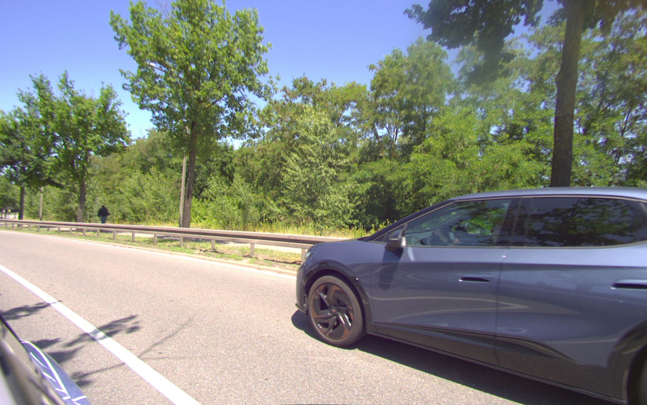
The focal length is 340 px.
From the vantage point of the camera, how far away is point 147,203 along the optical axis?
32.9 meters

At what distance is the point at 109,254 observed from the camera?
1113 centimetres

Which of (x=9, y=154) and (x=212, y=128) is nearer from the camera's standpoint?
(x=212, y=128)

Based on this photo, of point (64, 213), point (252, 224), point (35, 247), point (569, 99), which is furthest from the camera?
point (64, 213)

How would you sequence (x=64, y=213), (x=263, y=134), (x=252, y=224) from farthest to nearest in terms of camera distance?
(x=64, y=213) > (x=252, y=224) > (x=263, y=134)

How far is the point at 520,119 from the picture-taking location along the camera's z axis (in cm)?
1521

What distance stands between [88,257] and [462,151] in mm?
16006

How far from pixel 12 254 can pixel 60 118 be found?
10.3 metres

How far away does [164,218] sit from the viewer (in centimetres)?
2814

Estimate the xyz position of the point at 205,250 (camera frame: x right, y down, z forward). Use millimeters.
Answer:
(-3760, 1592, 11212)

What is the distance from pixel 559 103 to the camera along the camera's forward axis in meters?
5.39

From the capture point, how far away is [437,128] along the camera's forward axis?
58.8 feet

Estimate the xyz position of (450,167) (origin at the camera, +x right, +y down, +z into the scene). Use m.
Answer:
(5.69, -1.39, 14.47)

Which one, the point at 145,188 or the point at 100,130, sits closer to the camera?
the point at 100,130

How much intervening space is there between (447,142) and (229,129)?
33.4 ft

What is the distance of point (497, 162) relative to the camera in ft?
44.1

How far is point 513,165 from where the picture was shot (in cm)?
1414

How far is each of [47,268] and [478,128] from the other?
17.4m

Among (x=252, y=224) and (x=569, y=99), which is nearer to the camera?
(x=569, y=99)

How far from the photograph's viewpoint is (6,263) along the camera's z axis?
9416mm

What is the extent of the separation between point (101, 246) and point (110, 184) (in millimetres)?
41700

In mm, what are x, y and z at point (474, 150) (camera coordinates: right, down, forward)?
(7500, -2379, 16136)

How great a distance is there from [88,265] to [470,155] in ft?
47.3
